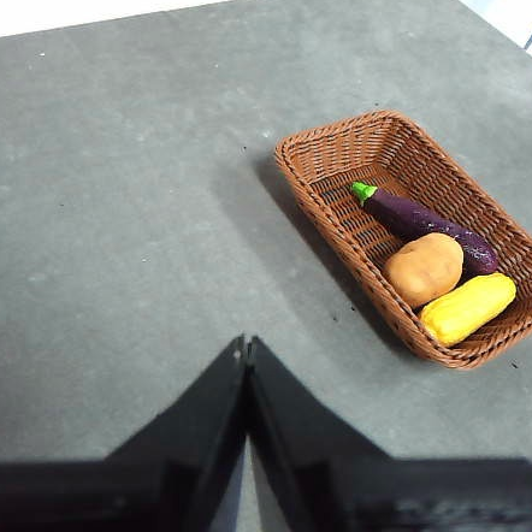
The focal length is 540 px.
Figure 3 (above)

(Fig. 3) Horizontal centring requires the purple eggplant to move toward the left.
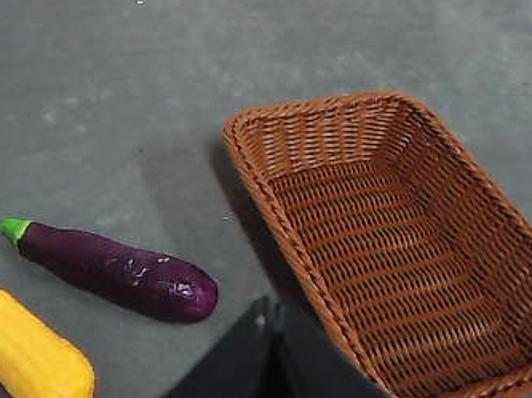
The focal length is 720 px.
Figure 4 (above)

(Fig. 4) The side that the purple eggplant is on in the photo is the left.
